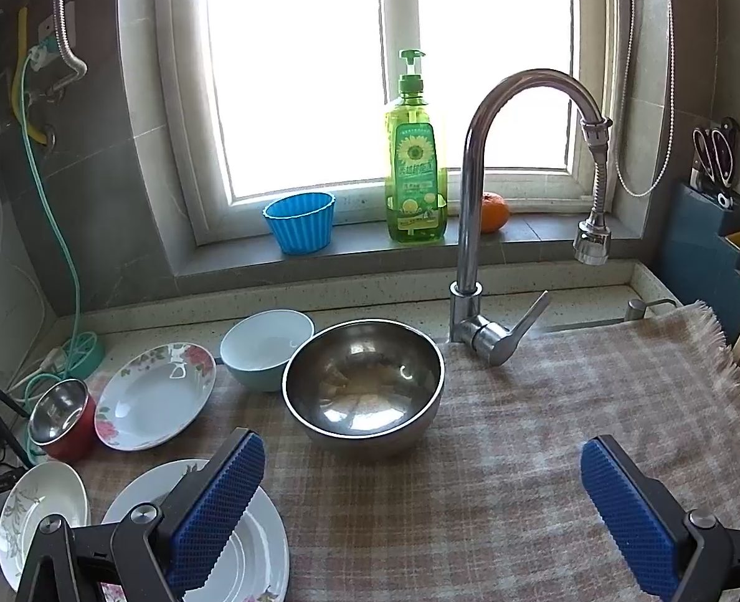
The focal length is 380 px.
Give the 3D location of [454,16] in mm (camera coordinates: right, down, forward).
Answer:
(121, -480, 500)

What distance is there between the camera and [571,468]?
0.291 m

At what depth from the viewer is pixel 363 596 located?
0.227 metres

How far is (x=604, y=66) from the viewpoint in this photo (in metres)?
0.504

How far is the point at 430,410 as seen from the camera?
0.962 feet

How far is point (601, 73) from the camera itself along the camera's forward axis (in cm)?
51.4

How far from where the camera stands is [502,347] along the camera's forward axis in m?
0.396

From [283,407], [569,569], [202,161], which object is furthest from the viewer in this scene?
[202,161]

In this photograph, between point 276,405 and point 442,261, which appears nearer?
point 276,405

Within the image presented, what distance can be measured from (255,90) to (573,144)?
587mm

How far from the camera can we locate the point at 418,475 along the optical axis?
0.314 meters

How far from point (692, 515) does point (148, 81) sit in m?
0.721

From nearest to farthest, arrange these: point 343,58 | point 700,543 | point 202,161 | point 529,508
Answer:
point 700,543
point 529,508
point 343,58
point 202,161

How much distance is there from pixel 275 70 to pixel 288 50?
4.1 centimetres

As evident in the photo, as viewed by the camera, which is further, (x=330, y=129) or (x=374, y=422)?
(x=330, y=129)

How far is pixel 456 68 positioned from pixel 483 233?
29.5 centimetres

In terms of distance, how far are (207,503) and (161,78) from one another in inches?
26.57

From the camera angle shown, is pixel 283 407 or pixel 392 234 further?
pixel 392 234

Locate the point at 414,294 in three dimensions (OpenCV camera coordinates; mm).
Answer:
(68, -10, 585)

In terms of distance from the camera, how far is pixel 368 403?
345 millimetres

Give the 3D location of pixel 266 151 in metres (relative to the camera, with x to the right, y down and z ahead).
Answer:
(-0.187, -0.262, 0.622)

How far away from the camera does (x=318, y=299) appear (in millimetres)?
591

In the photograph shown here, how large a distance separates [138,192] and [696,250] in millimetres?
861
